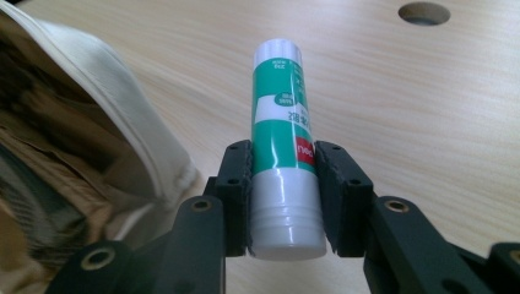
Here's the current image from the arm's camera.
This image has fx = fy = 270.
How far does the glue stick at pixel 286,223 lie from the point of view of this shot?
81 millimetres.
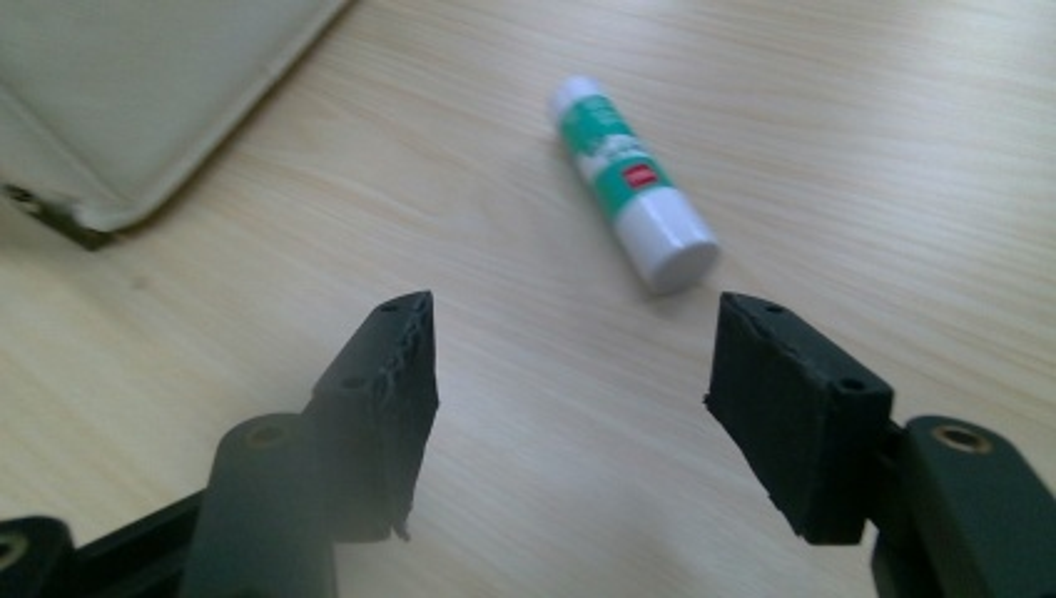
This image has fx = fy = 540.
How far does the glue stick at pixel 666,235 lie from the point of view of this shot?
169 millimetres.
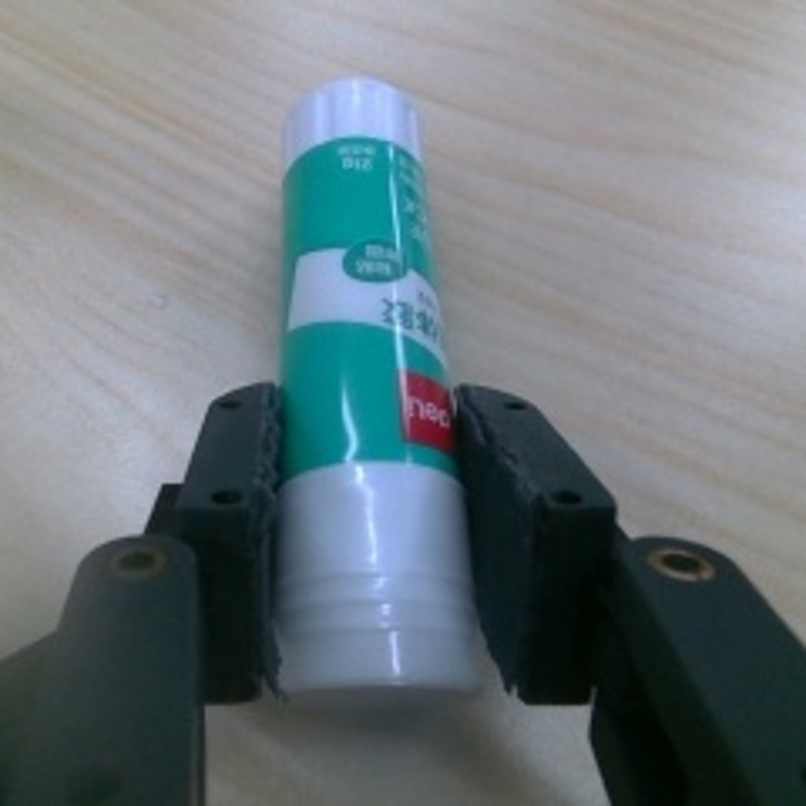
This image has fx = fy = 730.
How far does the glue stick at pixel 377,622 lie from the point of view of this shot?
78 millimetres.
